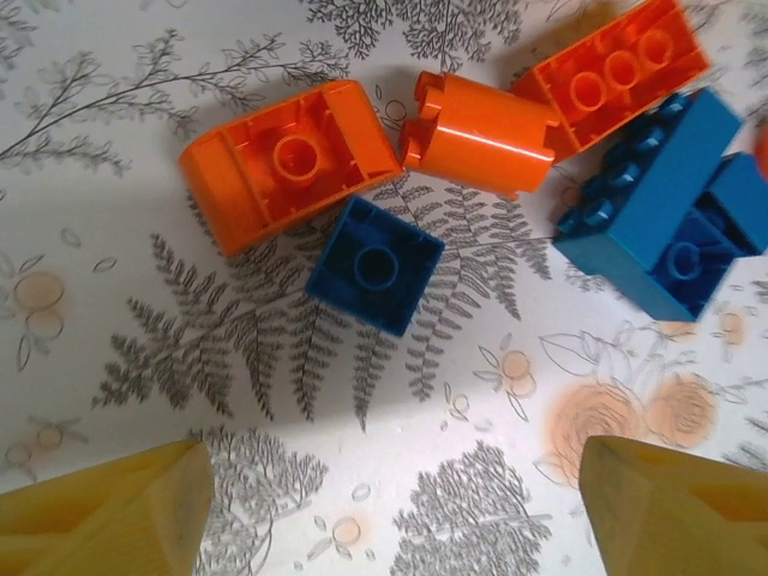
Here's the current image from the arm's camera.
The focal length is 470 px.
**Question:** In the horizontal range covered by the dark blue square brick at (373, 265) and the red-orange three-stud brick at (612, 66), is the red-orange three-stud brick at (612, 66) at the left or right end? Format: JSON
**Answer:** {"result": "right"}

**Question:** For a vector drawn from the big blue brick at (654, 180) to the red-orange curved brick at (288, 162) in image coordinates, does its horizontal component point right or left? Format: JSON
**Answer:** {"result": "left"}

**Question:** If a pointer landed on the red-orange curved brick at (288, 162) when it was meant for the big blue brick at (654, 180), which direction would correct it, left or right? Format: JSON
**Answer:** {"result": "right"}

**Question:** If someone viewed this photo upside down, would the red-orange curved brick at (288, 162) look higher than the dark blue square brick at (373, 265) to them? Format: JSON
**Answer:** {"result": "no"}

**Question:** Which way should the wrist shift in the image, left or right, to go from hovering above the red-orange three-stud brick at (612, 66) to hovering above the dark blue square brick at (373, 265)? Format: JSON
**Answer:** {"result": "left"}

